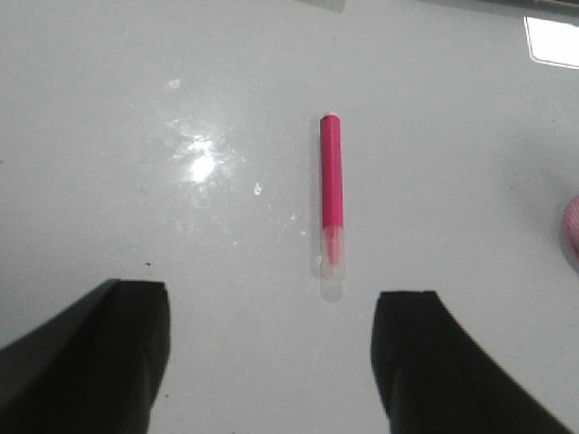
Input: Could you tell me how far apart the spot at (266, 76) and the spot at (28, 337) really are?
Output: 36.3 centimeters.
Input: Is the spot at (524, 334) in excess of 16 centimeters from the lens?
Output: Yes.
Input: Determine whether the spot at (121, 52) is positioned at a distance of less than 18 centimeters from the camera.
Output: No.
